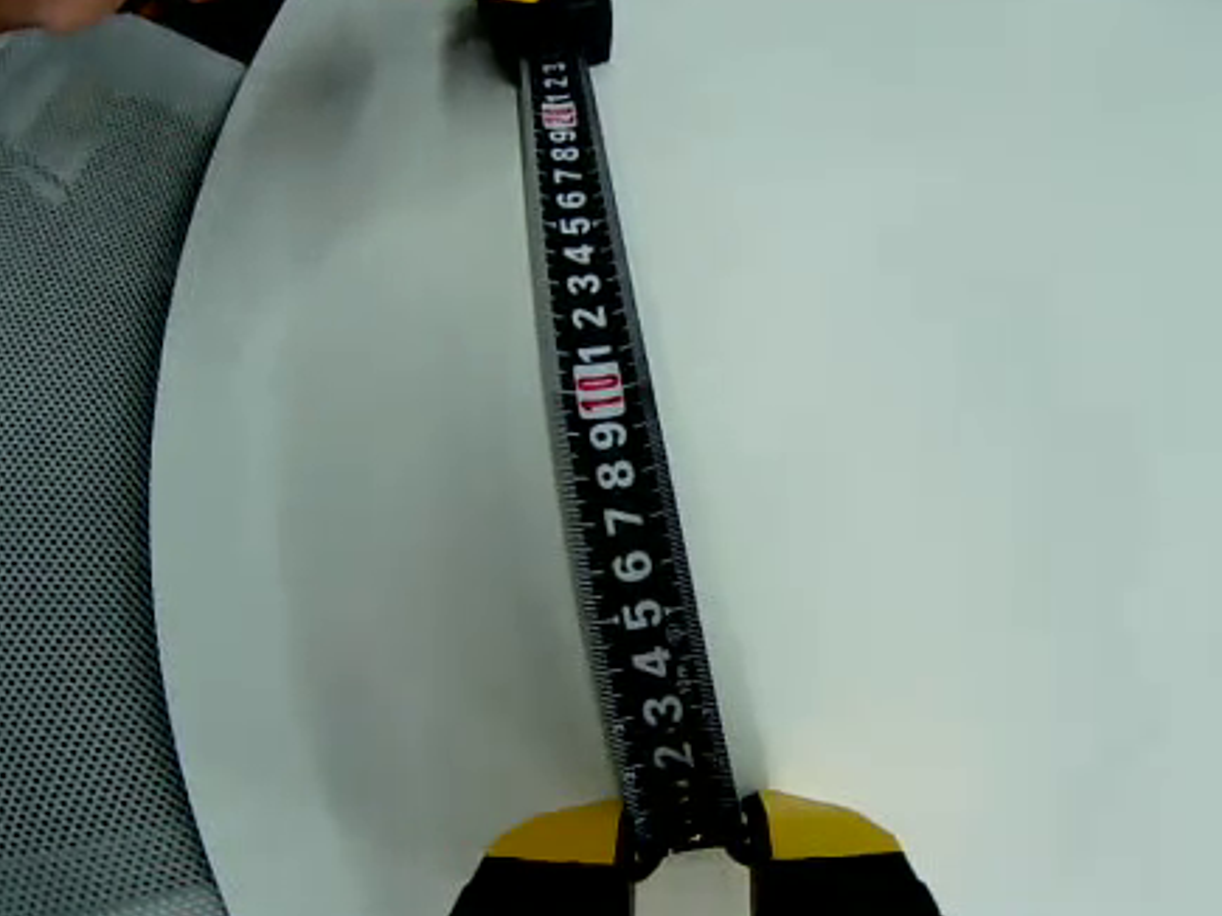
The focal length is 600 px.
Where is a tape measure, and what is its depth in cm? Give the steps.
Location: (625, 540)
Opposite edges: (558, 470), (665, 448)
Size in pixels = sqrt((665 - 558)**2 + (470 - 448)**2) = 109 px
Physical size ~ 2.3 cm
Distance = focal length * physical size / size in pixels = 600 * 2.3 / 109 = 12.7 cm
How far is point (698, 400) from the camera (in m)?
0.143
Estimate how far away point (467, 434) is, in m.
0.144
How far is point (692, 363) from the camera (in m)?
0.145
